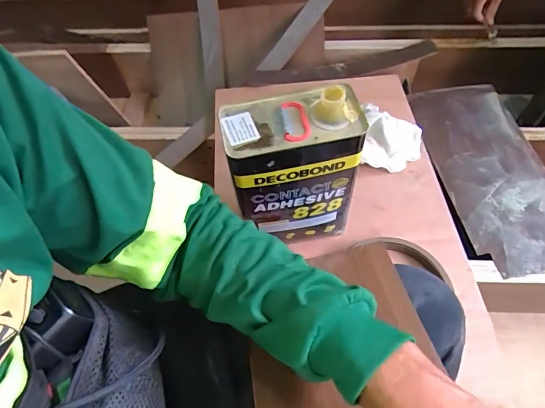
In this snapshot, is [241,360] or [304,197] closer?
[241,360]

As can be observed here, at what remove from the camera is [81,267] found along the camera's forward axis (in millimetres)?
326

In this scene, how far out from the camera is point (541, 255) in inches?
23.28

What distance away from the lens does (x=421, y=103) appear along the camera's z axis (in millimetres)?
775

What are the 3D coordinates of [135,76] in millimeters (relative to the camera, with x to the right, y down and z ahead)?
(-364, -339, 1017)

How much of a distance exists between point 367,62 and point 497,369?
673mm

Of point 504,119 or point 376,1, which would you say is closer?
point 504,119

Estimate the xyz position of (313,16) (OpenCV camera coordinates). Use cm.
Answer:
(8.9, -40.4, 81.5)

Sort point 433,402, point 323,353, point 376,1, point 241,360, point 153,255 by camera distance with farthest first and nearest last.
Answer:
point 376,1, point 241,360, point 153,255, point 323,353, point 433,402

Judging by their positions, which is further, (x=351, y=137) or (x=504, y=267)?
(x=504, y=267)

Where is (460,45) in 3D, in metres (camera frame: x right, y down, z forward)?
(0.420, -0.354, 0.838)

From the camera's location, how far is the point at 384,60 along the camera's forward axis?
0.873m

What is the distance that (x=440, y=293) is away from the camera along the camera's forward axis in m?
0.394

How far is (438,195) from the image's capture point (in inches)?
25.41

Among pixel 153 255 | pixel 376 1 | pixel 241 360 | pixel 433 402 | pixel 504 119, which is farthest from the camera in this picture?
pixel 376 1

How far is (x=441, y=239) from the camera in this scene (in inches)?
23.85

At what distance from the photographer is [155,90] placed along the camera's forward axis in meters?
1.020

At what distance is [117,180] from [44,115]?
2.57 inches

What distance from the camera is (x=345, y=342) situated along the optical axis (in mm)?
256

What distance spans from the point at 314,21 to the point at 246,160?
52.6 cm

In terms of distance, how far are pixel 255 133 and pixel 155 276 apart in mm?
197

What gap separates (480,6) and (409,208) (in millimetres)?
563

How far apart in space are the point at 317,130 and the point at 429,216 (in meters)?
0.305
